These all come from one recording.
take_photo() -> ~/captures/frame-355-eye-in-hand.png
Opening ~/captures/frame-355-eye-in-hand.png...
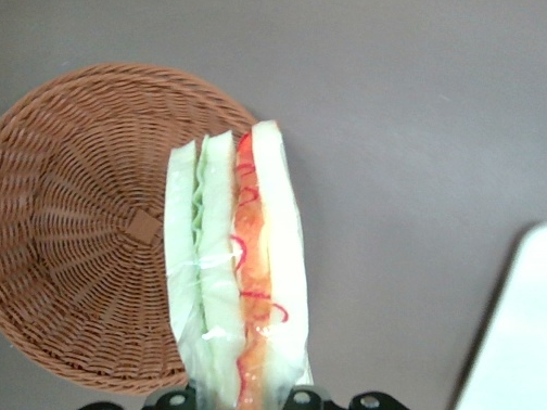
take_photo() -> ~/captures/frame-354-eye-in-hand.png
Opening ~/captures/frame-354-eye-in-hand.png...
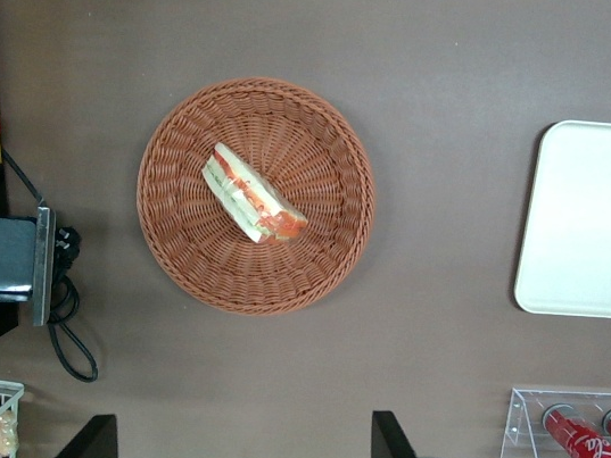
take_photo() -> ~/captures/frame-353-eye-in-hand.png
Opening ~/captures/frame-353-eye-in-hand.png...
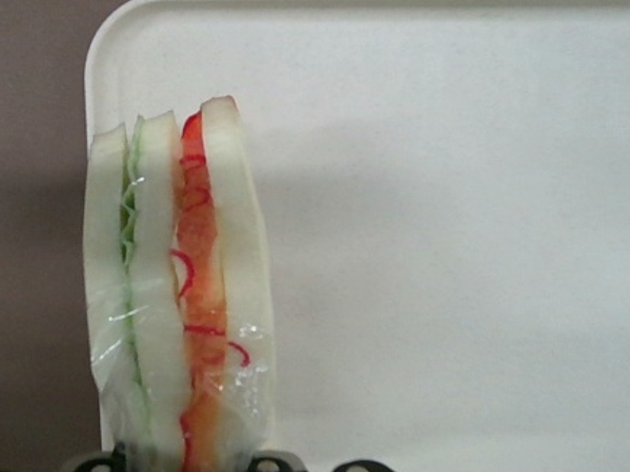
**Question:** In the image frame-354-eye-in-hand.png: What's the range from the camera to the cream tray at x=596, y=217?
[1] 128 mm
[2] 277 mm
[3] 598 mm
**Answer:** 3

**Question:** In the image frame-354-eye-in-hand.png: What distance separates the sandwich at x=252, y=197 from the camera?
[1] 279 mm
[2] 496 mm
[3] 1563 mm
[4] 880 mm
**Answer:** 2

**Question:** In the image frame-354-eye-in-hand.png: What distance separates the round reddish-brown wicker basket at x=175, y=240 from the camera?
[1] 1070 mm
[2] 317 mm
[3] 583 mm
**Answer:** 3

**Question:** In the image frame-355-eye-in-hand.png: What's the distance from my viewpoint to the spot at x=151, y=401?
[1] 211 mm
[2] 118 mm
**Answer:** 2

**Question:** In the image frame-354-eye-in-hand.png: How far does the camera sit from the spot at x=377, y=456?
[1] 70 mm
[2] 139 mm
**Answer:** 2

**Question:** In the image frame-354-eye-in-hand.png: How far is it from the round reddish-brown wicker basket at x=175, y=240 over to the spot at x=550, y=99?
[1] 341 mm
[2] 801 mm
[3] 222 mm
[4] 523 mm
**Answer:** 4

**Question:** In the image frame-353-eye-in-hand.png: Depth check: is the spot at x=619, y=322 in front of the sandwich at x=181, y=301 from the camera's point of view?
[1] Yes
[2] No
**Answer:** 2

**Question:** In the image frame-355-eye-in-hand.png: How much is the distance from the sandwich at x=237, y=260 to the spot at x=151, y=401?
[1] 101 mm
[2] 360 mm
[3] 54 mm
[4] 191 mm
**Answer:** 3

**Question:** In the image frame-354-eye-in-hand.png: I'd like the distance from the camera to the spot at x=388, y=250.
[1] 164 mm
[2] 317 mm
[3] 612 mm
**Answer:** 3

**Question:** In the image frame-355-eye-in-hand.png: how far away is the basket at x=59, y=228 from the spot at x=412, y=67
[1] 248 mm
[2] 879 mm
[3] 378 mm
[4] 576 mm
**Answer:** 3

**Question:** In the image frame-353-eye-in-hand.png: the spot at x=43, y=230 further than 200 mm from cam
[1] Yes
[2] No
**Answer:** 1

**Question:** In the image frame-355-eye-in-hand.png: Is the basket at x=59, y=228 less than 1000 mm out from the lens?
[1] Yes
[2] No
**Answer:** 1

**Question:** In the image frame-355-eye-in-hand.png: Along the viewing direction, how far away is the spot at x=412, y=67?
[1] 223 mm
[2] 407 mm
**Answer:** 2

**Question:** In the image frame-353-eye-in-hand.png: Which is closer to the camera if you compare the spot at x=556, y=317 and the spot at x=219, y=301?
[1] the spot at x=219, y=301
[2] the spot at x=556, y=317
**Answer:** 1

